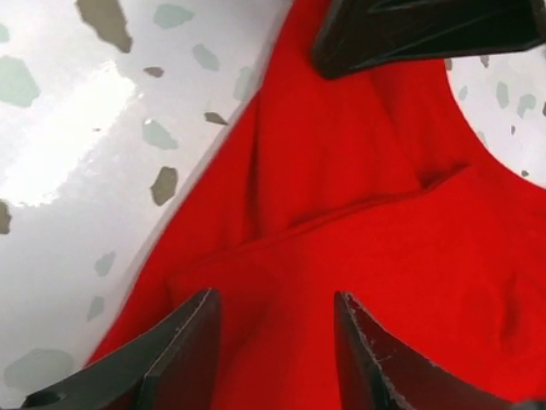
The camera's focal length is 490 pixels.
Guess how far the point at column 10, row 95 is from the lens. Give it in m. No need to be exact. 0.15m.
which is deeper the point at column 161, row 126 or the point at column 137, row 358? The point at column 161, row 126.
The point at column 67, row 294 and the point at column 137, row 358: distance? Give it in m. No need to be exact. 0.08m.
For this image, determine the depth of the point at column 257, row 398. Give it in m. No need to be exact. 0.17m.
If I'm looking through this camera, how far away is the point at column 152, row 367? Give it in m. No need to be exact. 0.09m.
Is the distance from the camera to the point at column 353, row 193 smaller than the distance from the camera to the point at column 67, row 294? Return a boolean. False
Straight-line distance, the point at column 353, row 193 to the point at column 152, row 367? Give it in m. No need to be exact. 0.12m.
